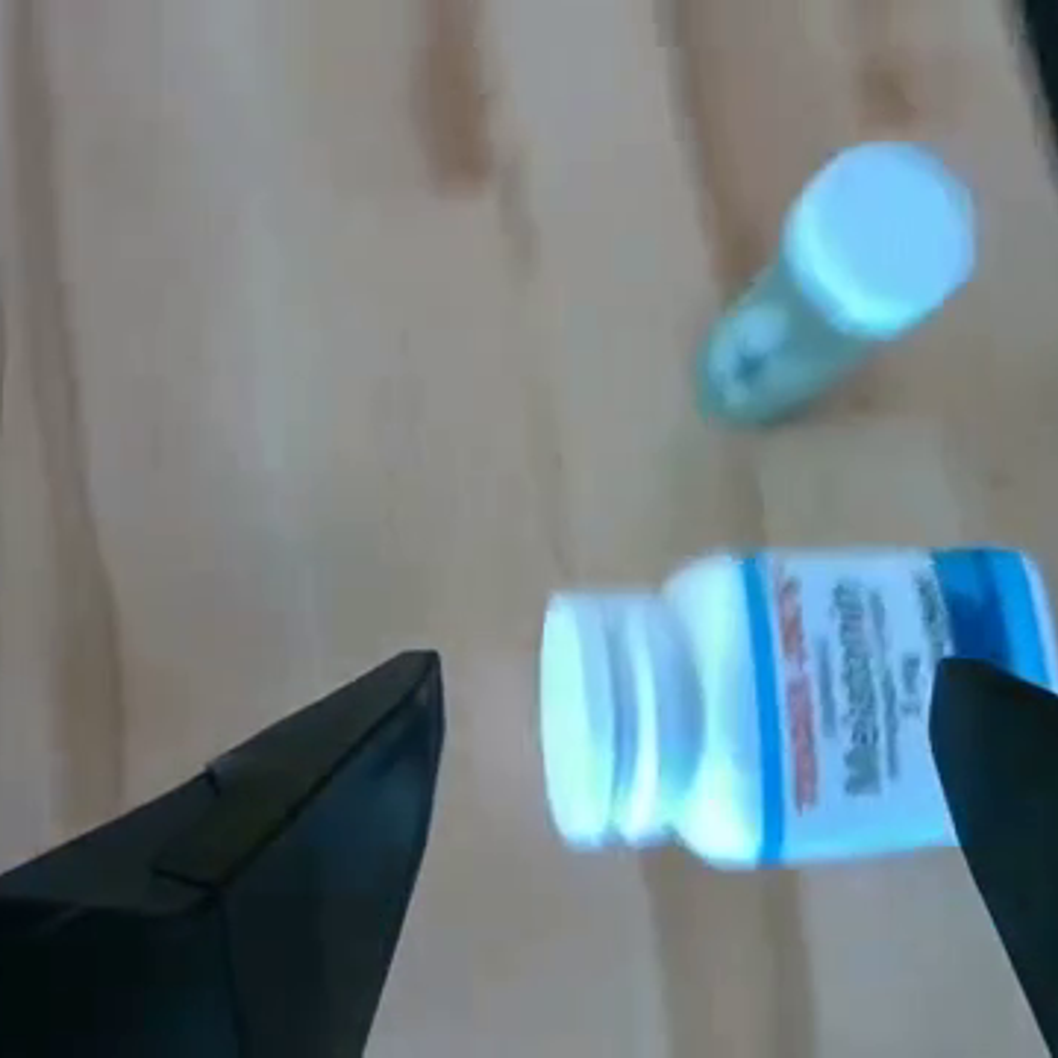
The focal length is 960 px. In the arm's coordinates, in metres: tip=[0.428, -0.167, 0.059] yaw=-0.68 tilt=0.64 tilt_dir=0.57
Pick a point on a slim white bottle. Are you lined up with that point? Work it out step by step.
Slim white bottle: at (677, 774)
Spot straight below the gripper: (645, 719)
Gap right in the picture: about 0.005 m
Gap up in the picture: about -0.008 m
Picture right, in the arm's axes = (cos(yaw), sin(yaw)) = (cos(-0.68), sin(-0.68)) = (0.778, -0.629)
Picture up, in the arm's axes = (-sin(yaw), cos(yaw)) = (0.629, 0.778)
Move = gap right * picture right + gap up * picture up = 0.005 * (0.778, -0.629) + (-0.008) * (0.629, 0.778) = (-0.001, -0.009) m
Goal = tip + move = (0.428, -0.167) + (-0.001, -0.009) = (0.427, -0.176) m
Length of the move = sqrt((-0.001)^2 + (-0.009)^2) = 0.009 m
Lined up (within 0.02 m)? 0.009 < 0.02, so yes
